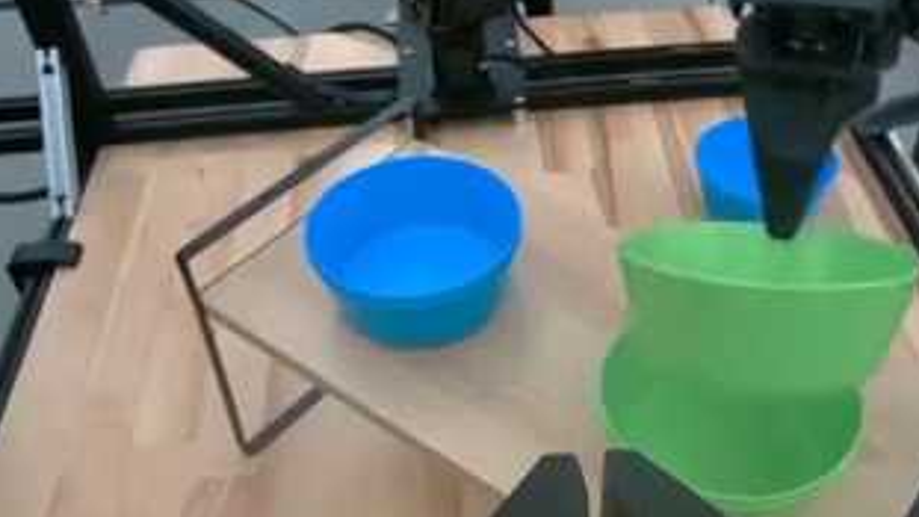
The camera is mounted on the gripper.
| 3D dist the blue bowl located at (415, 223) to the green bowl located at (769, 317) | 26 centimeters |
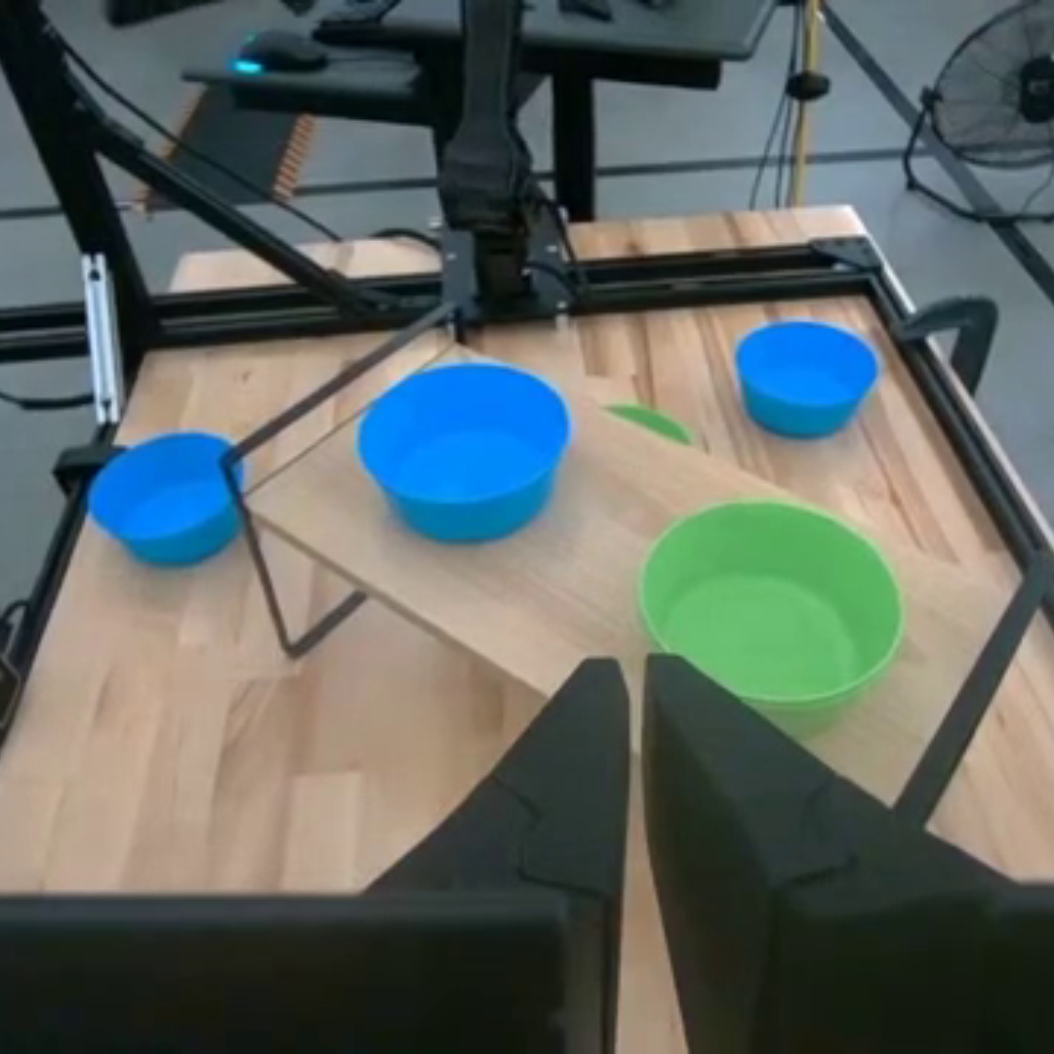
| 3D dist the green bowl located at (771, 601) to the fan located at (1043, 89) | 272 centimeters |
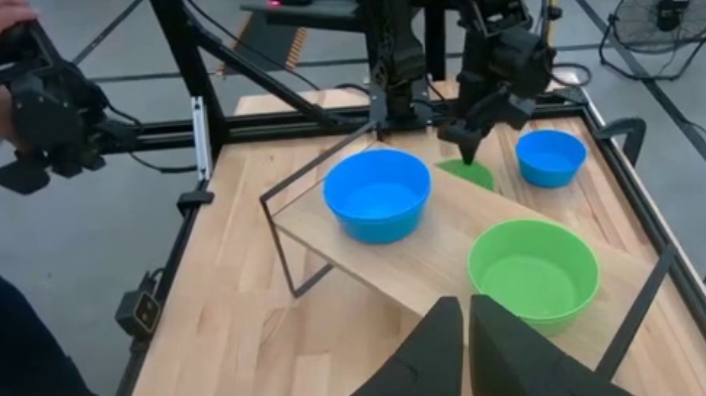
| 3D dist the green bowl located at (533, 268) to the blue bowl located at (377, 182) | 22 centimeters |
